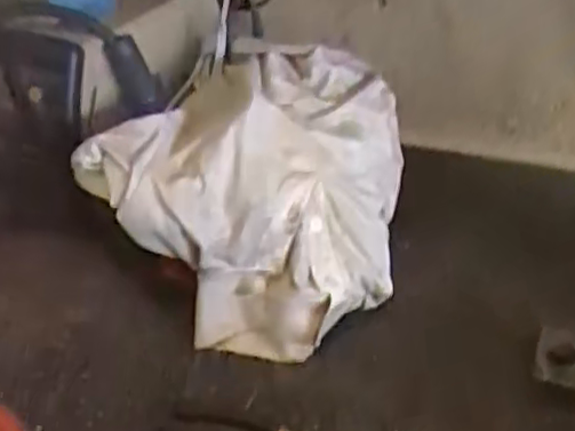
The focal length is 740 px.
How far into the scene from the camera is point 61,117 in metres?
0.727

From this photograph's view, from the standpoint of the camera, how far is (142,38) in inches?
30.47

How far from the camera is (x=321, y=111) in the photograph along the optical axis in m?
0.719

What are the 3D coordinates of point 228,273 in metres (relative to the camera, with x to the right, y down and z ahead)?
(-0.052, 0.051, 0.646)

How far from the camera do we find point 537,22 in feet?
3.536

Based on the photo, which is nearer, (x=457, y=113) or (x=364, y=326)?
(x=364, y=326)

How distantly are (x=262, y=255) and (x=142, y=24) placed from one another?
0.875 feet

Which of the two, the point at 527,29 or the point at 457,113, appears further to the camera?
the point at 457,113

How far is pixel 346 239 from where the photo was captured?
25.15 inches

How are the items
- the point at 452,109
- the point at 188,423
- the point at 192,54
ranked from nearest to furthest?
the point at 188,423
the point at 192,54
the point at 452,109

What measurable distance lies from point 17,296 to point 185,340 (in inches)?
7.11

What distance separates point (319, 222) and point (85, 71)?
0.279 metres

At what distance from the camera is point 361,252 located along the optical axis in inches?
25.83

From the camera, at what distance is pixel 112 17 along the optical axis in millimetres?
683

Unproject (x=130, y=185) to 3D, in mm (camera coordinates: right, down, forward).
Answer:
(-130, -25, 617)

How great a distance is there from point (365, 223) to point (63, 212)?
353mm

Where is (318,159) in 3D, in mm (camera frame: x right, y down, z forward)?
(27, -50, 650)

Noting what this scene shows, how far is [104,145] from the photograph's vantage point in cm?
62.5

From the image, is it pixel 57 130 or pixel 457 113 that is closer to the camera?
pixel 57 130

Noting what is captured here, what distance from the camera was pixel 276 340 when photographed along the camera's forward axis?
2.208ft

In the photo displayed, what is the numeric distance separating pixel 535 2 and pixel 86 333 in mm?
764

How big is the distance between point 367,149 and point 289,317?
0.173 metres

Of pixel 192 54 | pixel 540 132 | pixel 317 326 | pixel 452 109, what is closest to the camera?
pixel 317 326
